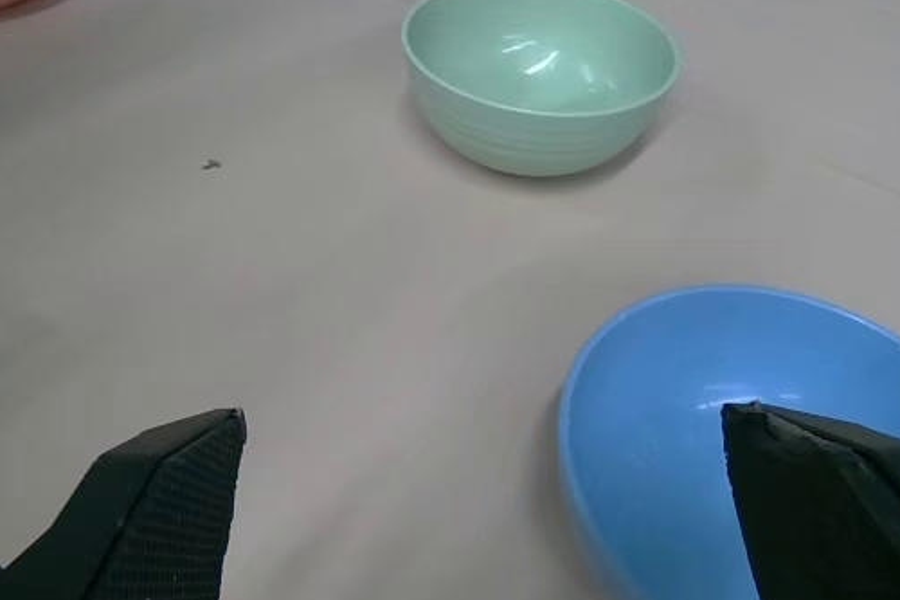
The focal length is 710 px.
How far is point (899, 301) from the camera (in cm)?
30.8
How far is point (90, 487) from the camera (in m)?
0.07
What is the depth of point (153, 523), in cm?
7.2
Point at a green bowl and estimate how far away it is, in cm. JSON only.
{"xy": [540, 78], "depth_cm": 38.8}
